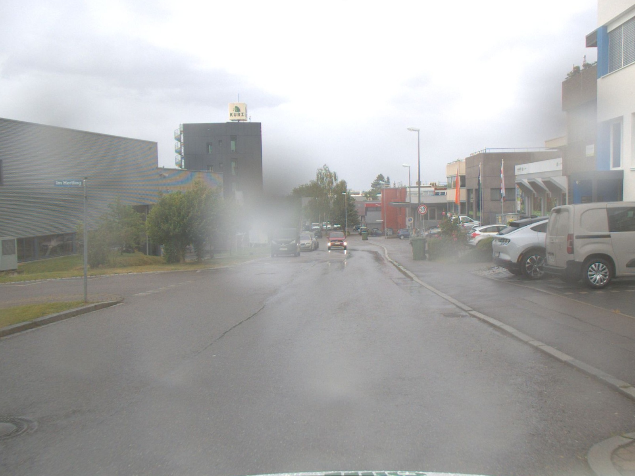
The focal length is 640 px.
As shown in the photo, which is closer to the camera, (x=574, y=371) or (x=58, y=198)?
(x=574, y=371)

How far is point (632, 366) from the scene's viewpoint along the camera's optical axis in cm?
677

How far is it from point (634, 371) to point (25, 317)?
380 inches

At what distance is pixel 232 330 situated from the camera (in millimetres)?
10146

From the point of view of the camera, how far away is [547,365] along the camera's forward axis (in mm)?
7244

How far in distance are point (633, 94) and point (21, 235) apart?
34218 mm

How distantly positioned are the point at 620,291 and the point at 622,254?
115 cm

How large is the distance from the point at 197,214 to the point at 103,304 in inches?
678

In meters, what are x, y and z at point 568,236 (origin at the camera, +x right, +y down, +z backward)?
(5.44, -0.03, -13.67)

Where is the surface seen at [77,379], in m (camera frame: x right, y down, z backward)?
(-2.50, 1.41, -6.81)

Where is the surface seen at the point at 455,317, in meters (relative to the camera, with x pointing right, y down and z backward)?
(2.43, 1.34, -11.22)

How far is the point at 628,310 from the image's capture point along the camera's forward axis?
10.3 meters

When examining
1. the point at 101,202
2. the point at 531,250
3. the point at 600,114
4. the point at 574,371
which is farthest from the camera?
the point at 101,202

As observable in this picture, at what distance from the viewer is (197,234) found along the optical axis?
30516 millimetres

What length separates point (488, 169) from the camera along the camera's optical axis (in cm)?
6591

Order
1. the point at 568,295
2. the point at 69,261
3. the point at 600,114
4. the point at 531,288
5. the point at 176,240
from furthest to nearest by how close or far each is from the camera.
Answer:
the point at 69,261 > the point at 176,240 > the point at 600,114 > the point at 531,288 > the point at 568,295

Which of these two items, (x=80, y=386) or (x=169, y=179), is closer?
(x=80, y=386)

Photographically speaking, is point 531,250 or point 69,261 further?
point 69,261

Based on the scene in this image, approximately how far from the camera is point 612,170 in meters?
20.7

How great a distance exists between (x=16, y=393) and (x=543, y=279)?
13.0 m

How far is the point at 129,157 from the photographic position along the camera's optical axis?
5160cm

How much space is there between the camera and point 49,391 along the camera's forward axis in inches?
245

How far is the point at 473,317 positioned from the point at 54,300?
986 centimetres
